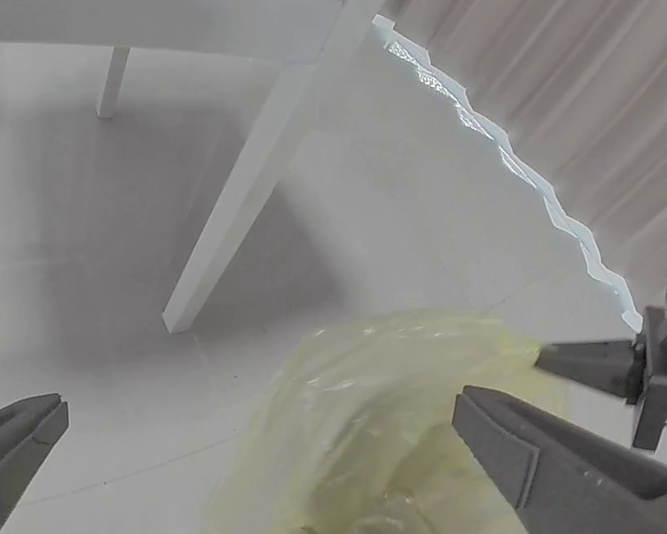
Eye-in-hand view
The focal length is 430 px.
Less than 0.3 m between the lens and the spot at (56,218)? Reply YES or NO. NO.
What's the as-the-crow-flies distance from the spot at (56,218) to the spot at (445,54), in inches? 55.3 in.
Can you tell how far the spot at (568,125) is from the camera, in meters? 1.184 m.
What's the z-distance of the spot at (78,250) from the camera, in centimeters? 44.3 cm.
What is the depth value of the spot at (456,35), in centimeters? 134.4 cm.
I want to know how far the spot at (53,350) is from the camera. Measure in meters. 0.374 m.
